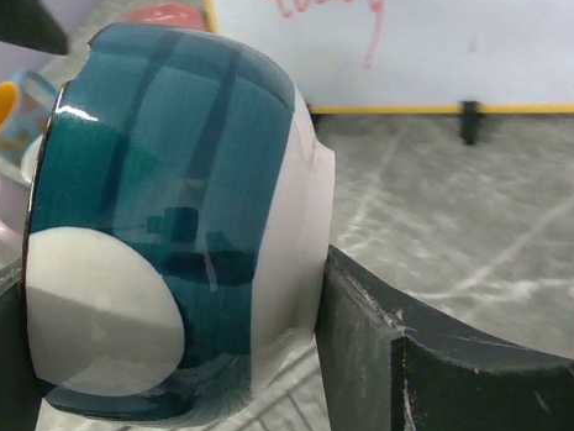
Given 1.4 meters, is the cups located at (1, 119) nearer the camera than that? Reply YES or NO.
YES.
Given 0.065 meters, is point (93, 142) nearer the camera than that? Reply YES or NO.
NO.
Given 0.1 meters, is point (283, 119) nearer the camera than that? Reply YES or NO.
NO.
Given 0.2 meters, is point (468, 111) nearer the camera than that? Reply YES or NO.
NO.
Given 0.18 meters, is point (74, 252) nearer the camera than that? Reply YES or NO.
YES.
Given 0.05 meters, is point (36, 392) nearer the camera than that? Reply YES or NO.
NO.
